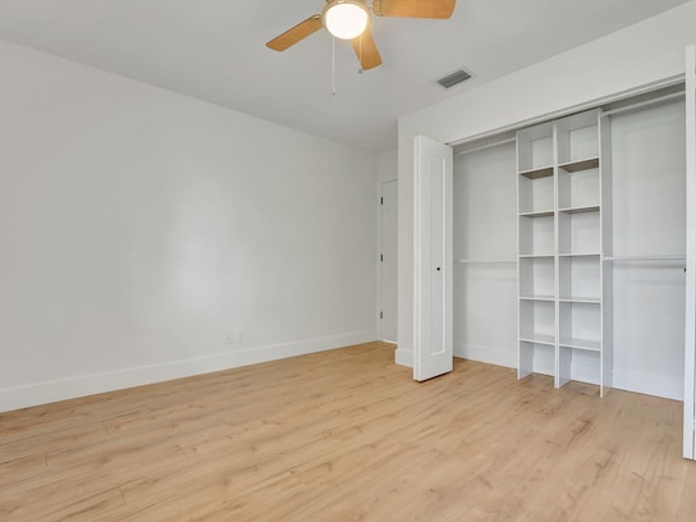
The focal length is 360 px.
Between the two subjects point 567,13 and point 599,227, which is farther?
point 599,227

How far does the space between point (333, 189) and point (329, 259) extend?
925 millimetres

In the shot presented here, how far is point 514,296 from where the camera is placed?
3.80 meters

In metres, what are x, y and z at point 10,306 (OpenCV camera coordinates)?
(-2.49, 0.34, 2.74)

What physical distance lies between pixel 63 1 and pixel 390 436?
344 cm

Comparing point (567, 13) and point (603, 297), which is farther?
point (603, 297)

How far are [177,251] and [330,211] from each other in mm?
1992

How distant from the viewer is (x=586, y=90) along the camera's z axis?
2.74m

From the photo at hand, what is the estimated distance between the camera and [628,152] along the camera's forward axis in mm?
3025

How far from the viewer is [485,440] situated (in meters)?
2.18

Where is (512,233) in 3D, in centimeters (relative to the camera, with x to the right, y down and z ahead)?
(175, -29, 383)

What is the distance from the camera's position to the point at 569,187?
3.36 meters

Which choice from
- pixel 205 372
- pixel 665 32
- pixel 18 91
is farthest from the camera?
pixel 205 372

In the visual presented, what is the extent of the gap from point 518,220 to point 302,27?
98.8 inches

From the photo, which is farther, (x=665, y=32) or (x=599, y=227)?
(x=599, y=227)

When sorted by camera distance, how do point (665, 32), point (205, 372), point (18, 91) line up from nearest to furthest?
1. point (665, 32)
2. point (18, 91)
3. point (205, 372)

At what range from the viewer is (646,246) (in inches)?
116

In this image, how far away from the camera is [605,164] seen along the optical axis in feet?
9.93

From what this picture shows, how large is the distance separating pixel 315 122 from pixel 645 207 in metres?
3.32

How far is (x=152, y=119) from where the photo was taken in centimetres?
342

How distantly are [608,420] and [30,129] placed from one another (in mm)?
4728

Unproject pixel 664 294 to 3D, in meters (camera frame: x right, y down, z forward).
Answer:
(2.53, 0.27, 2.86)

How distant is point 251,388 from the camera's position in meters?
3.21
